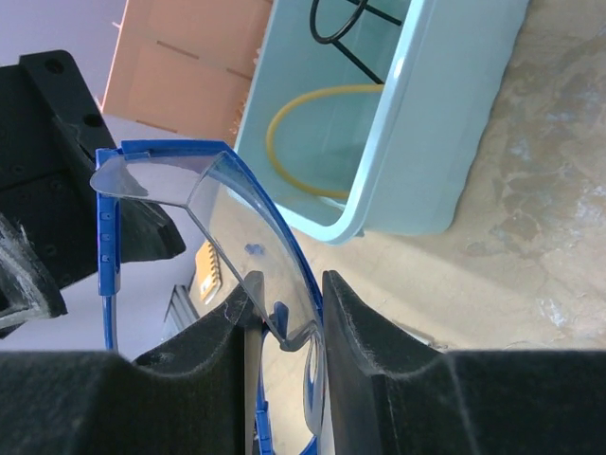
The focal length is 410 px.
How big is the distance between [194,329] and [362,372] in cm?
4.3

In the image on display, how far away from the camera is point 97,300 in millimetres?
837

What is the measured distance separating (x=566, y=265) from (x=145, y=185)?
0.31 m

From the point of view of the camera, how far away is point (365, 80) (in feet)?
1.61

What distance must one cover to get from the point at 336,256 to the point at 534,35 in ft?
0.97

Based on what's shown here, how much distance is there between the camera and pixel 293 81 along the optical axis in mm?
446

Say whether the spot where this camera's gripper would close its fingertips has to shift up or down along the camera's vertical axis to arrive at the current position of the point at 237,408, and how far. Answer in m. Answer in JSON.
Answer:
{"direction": "down", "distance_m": 0.018}

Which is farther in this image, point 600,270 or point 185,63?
point 185,63

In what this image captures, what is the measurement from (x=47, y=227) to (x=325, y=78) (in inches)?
14.07

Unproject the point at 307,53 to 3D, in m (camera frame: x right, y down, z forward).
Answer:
(0.004, -0.187, 0.445)

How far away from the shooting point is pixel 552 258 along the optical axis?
12.21 inches

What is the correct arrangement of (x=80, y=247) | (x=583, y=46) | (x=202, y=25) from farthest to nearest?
1. (x=202, y=25)
2. (x=583, y=46)
3. (x=80, y=247)

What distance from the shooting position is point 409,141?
299mm

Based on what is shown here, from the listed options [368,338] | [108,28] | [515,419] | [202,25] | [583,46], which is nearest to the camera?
[515,419]

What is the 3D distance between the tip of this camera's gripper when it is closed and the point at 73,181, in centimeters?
11.5

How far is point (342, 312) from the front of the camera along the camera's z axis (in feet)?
0.33

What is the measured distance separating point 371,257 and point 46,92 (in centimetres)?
35.2

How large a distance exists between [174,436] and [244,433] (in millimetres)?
45

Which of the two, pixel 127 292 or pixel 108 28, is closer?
pixel 108 28

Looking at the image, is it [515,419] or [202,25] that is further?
[202,25]

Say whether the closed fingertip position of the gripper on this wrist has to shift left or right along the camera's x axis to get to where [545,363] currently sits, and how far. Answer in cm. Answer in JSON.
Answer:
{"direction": "right", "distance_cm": 2.4}

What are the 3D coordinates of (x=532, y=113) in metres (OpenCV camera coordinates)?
(0.188, -0.094, 0.339)

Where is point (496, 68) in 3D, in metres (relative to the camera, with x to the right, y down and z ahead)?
(0.163, -0.133, 0.348)

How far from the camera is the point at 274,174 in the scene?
464mm

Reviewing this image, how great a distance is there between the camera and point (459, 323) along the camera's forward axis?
1.191 ft

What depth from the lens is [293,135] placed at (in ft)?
1.52

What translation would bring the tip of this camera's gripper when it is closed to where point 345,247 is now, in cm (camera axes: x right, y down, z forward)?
(5.4, 0.7, 34.7)
